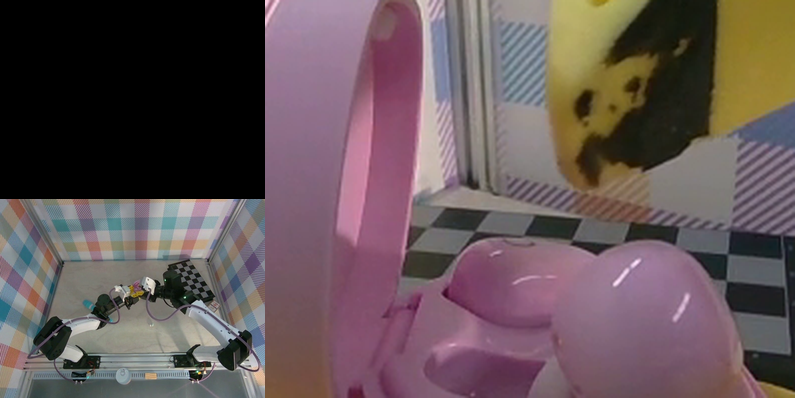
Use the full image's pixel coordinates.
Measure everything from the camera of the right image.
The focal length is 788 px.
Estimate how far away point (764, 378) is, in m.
0.462
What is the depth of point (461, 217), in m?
0.658
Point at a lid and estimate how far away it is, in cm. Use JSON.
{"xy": [315, 205], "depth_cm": 7.1}
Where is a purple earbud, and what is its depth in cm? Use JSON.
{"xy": [638, 340], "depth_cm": 7.2}
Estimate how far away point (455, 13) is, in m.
0.822
